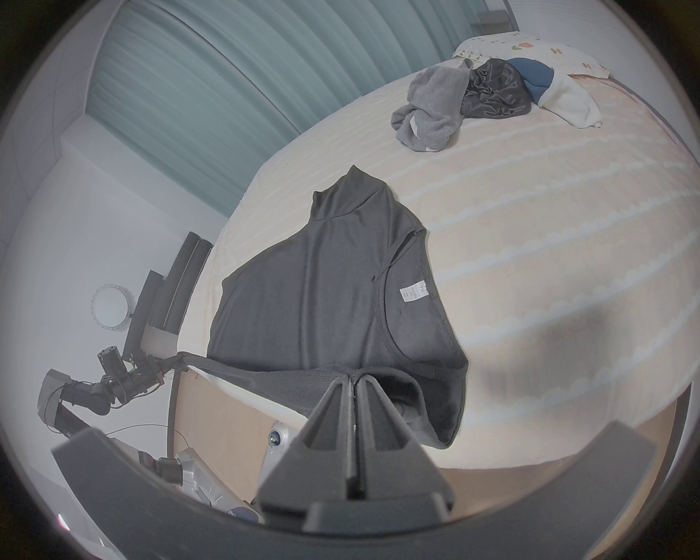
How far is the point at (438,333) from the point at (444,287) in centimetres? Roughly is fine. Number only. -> 5
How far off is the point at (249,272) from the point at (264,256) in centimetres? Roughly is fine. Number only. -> 7
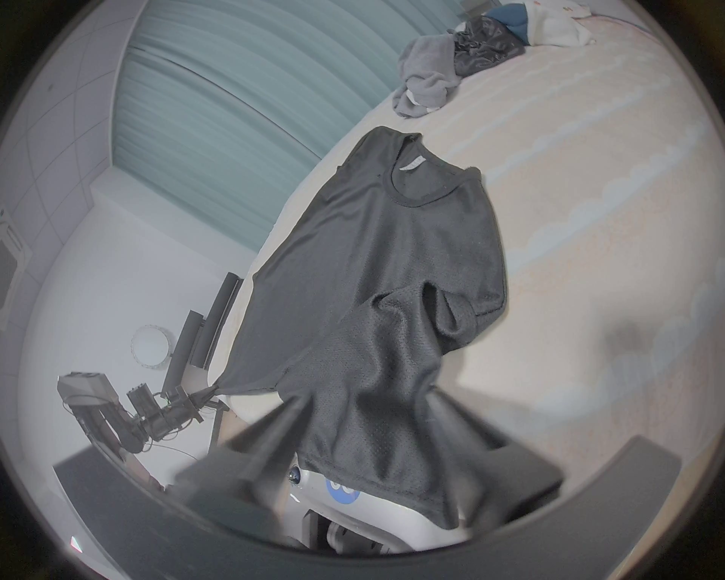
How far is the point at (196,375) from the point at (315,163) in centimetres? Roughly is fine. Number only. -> 252
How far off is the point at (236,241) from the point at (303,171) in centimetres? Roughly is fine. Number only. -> 147
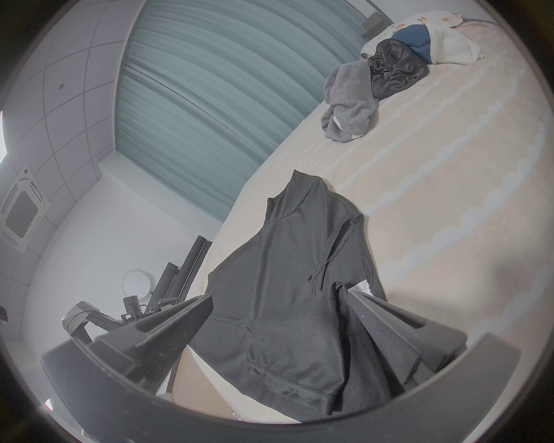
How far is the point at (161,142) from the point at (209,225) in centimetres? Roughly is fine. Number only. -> 155
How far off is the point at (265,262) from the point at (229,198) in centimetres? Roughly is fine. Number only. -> 214
